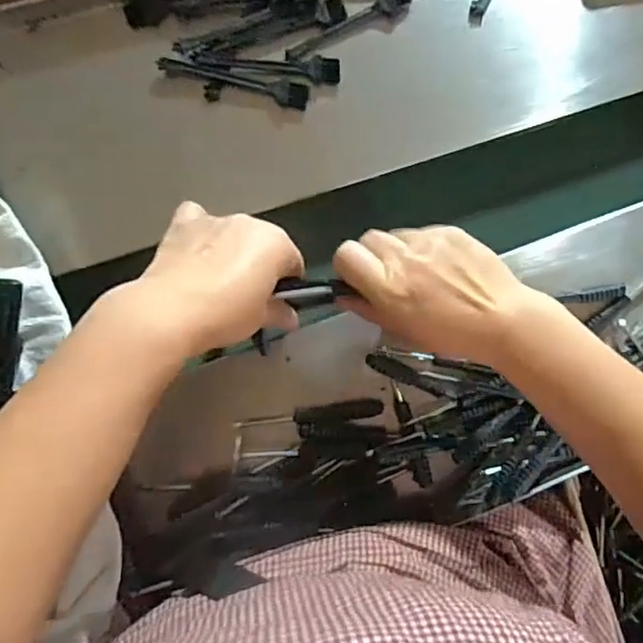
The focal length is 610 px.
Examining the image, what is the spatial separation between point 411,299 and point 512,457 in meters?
0.175

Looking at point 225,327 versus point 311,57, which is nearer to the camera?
point 225,327

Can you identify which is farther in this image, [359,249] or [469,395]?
[469,395]

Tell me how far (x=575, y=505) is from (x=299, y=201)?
341 mm

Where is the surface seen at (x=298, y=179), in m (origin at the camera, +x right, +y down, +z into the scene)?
(-0.016, -0.116, 0.500)

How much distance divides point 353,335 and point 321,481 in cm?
11.3

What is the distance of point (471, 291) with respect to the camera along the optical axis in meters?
0.375

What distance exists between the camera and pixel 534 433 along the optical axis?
455 millimetres

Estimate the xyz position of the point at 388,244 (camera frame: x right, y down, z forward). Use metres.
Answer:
(0.046, -0.051, 0.396)

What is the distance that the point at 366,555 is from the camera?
0.404 metres

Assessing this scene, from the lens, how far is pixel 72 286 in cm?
46.4

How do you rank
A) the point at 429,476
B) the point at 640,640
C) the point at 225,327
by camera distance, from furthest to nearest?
the point at 640,640 → the point at 429,476 → the point at 225,327

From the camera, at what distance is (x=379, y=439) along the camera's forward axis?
0.474 metres

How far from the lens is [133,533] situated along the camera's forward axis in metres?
0.485

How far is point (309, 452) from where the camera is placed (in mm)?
473

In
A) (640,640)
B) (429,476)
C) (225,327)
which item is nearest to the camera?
(225,327)

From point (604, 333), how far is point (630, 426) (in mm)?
164

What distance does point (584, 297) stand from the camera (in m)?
0.468

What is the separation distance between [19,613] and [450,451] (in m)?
0.288

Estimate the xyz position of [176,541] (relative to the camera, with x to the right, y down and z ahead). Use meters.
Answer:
(-0.102, 0.161, 0.471)

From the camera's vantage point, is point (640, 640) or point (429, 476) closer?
point (429, 476)

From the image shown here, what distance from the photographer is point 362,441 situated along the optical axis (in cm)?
47.5

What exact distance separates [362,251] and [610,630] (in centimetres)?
38.1
